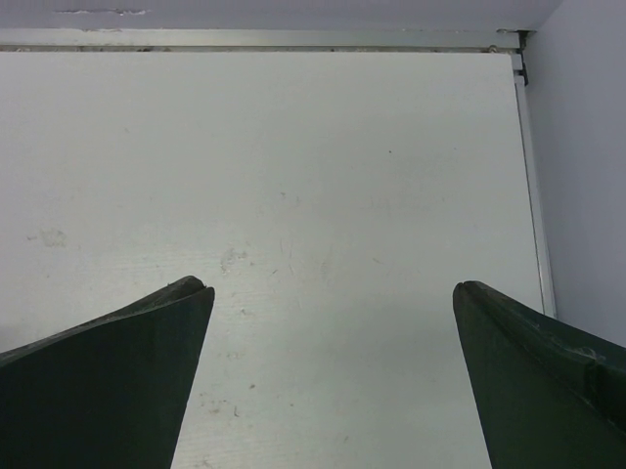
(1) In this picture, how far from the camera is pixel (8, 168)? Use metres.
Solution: Roughly 0.453 metres.
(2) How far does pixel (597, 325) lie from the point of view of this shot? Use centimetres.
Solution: That's 41.3 centimetres.
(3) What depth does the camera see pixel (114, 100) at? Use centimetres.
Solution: It's roughly 46.8 centimetres from the lens.
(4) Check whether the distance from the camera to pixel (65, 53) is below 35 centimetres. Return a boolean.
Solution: false
